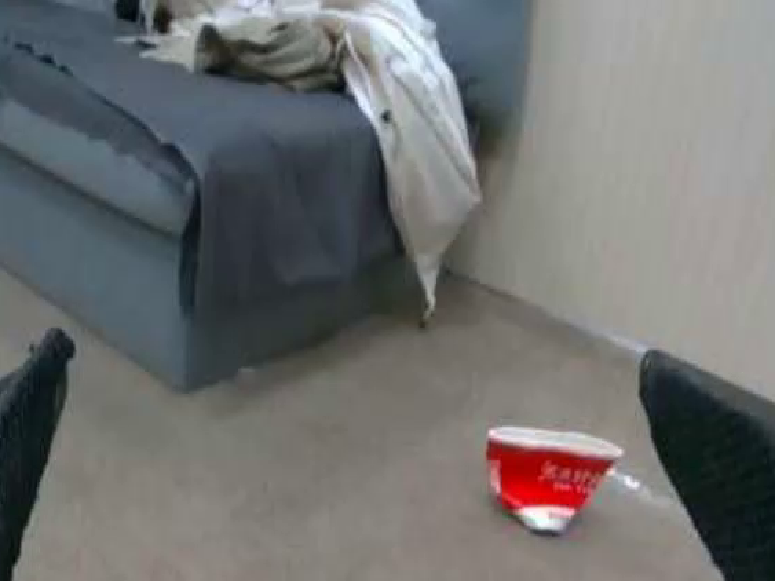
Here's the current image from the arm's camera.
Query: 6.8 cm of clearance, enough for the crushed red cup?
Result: No
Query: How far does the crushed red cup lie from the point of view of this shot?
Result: Approx. 75.9 cm
